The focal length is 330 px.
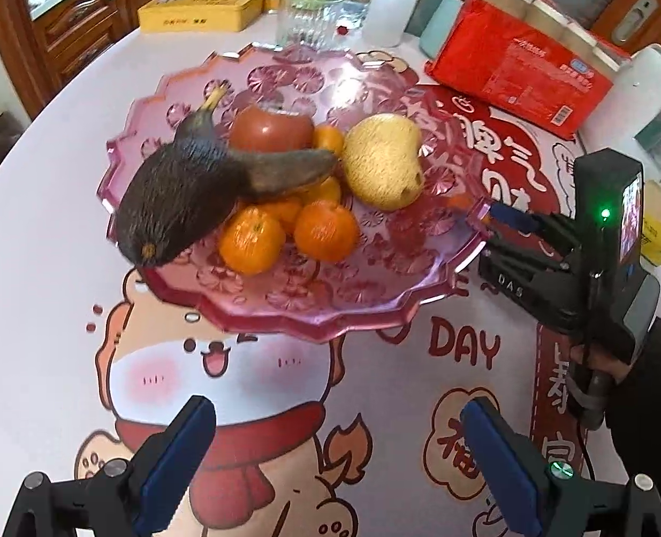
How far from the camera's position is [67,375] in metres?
0.18

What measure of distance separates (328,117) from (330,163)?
4.69 inches

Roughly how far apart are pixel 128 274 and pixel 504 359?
0.32 metres

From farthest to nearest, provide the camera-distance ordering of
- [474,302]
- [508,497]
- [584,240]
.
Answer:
1. [474,302]
2. [584,240]
3. [508,497]

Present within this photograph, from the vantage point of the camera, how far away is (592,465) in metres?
0.22

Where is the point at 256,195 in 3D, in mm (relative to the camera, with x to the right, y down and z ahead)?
(-45, -45, 194)

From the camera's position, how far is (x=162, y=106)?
0.22 m

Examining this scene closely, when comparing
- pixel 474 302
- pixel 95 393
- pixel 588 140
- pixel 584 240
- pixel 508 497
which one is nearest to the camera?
pixel 508 497

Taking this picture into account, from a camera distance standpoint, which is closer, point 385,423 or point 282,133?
point 385,423

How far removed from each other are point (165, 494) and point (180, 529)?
151 mm

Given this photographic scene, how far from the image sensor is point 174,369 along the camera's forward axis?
0.20 m

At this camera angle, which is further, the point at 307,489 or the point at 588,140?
the point at 588,140

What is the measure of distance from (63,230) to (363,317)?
10.50 inches

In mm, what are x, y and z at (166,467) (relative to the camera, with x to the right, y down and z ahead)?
(-46, 53, 70)

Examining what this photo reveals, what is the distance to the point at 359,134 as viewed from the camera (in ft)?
0.70

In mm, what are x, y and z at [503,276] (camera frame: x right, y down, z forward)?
(111, 2, 191)

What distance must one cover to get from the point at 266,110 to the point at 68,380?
250 mm

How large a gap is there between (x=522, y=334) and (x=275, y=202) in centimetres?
23.9

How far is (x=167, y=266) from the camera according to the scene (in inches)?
6.42

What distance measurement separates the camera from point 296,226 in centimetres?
21.3

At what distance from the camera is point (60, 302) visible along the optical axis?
0.644 feet

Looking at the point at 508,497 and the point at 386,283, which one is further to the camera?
the point at 386,283

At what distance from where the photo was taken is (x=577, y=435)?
22.9cm
